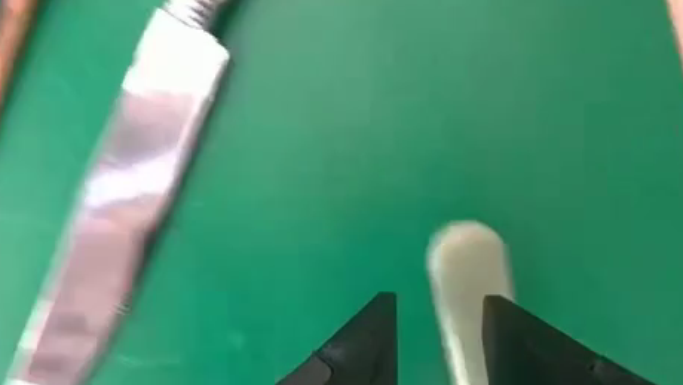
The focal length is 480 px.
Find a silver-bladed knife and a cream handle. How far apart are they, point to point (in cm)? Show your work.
Silver-bladed knife: at (112, 226), depth ≈ 12.6 cm
Cream handle: at (466, 280), depth ≈ 12.8 cm
Gap across the image ≈ 9.5 cm
Depth gap = 12.8 - 12.6 = 0.2 cm
Total distance = sqrt(gap across the image^2 + depth gap^2) = sqrt(9.5^2 + 0.2^2) = 9.5 cm
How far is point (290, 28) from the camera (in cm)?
12.8
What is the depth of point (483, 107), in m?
0.13
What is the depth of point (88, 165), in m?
0.13
